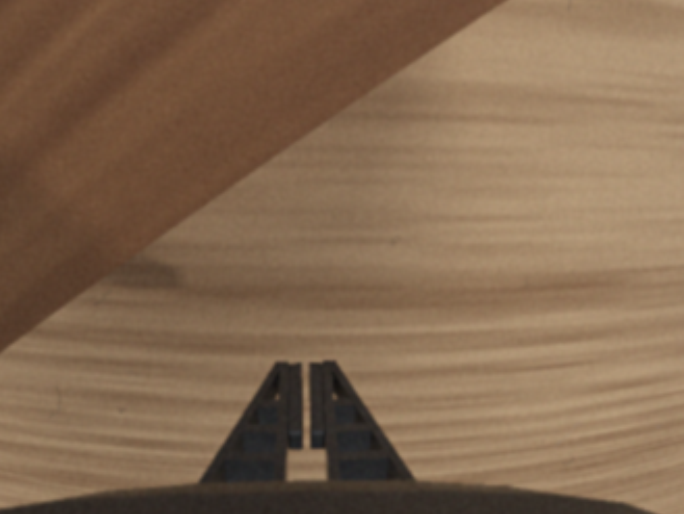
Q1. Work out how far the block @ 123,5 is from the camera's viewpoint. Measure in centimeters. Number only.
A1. 4

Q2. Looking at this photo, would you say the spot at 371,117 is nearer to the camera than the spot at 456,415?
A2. yes

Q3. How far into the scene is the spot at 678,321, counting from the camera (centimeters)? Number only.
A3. 12

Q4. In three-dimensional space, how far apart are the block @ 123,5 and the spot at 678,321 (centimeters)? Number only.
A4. 14

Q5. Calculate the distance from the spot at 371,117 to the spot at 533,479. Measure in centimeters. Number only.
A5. 11

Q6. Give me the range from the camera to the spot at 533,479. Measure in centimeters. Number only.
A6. 14

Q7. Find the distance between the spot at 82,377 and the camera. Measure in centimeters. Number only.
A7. 11

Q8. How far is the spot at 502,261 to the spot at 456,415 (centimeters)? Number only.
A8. 4

